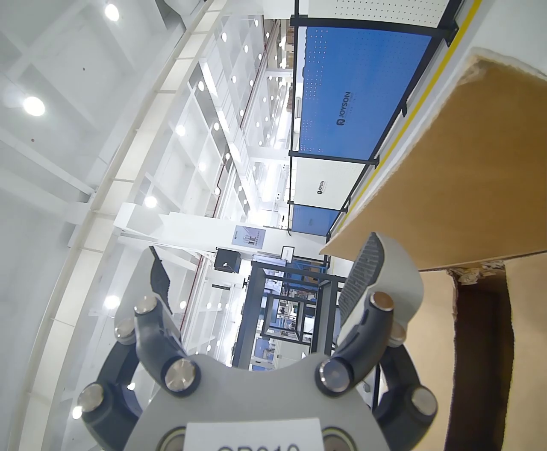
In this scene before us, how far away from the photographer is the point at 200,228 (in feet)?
12.296

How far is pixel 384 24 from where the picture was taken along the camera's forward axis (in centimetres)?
134.7

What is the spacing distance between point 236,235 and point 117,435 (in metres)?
3.590

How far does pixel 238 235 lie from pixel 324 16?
9.714 ft

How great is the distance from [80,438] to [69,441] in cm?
18.1

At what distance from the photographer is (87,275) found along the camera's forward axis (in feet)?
10.027

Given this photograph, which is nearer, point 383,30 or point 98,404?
point 98,404

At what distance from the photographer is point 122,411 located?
2.44 inches

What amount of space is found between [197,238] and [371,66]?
337.3 centimetres

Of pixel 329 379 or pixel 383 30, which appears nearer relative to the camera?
pixel 329 379

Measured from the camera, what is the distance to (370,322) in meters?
0.068

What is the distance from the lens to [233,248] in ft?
11.781

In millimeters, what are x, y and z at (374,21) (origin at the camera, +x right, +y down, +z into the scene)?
(800, -1510, 1342)

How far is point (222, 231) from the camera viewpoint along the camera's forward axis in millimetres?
3675

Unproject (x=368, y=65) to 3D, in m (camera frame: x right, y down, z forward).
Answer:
(0.867, -1.369, 1.625)

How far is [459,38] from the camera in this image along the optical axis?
1151mm

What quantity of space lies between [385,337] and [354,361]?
1.4 centimetres

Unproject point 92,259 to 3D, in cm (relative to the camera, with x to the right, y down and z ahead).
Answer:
(-268.2, 48.3, 312.6)

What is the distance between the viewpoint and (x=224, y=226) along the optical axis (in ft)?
12.091

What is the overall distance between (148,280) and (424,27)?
2.263 m
